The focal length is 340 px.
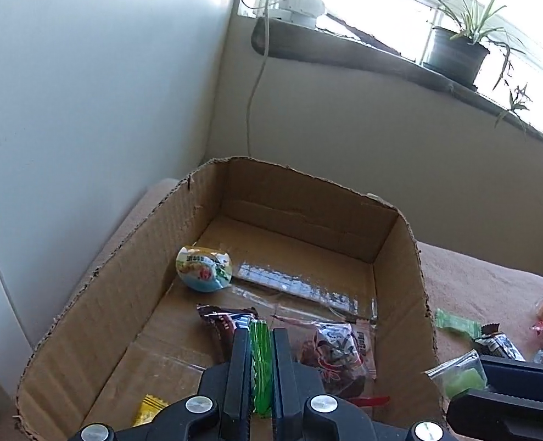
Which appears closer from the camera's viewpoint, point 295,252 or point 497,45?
point 295,252

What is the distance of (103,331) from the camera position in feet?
0.487

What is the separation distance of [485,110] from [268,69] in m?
0.503

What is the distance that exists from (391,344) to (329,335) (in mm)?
55

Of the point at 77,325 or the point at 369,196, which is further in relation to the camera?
the point at 369,196

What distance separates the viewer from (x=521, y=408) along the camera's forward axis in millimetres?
73

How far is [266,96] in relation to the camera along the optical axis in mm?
665

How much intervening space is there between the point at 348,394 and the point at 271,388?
8.7 centimetres

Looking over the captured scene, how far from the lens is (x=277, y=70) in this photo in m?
0.638

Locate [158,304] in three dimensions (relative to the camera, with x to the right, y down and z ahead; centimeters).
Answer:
(-7.5, 5.5, 21.2)

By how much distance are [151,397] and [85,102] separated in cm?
18.1

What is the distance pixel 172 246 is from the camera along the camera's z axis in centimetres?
22.5

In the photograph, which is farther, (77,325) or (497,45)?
(497,45)

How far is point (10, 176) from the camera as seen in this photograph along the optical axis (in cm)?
12.6

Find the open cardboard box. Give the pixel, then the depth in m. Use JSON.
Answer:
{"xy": [404, 271], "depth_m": 0.232}

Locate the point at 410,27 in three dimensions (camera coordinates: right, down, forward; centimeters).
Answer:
(58.7, -82.5, 117.2)

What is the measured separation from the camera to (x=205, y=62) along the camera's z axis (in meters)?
0.504

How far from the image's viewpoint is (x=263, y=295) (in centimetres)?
24.2

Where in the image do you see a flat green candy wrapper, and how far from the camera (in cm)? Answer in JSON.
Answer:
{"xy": [260, 375], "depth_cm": 9.4}
